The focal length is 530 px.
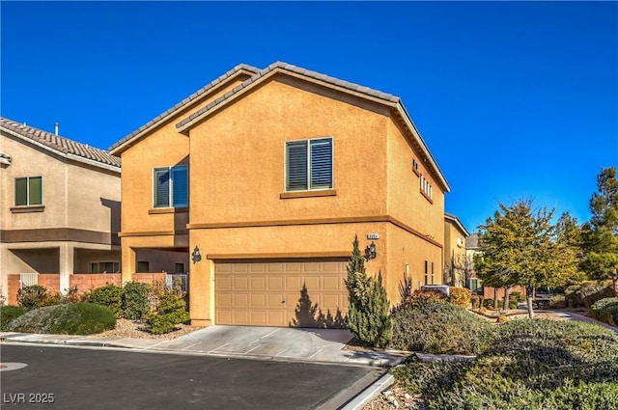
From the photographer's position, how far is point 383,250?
1510 cm

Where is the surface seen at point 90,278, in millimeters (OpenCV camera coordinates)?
(-8558, 2872, 20656)

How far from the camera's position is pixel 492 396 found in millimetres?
6859

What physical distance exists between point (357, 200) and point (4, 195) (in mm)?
16191

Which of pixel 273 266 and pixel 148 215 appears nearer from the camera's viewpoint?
pixel 273 266

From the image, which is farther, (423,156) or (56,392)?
(423,156)

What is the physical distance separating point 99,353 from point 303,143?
820cm

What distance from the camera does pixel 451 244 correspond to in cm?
3625

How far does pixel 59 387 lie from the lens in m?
9.77

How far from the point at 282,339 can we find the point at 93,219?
12.6m

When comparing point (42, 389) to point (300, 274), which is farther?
point (300, 274)

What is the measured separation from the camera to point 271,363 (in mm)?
12133

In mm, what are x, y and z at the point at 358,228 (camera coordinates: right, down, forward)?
(1453, 677, 15422)

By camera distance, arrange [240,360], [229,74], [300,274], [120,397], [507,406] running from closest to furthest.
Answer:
[507,406] < [120,397] < [240,360] < [300,274] < [229,74]

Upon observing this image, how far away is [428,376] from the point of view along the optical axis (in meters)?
9.33

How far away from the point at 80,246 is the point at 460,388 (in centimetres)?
1872

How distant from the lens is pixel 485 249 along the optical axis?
27625 mm

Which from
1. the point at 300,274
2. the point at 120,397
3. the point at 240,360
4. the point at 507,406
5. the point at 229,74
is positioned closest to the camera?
the point at 507,406

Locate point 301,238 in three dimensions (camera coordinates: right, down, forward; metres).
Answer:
(-0.22, 1.02, 16.00)

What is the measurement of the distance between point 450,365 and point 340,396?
6.94 ft

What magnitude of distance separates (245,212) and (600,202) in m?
23.0

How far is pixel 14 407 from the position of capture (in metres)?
8.42

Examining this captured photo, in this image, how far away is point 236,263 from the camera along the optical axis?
16.8m
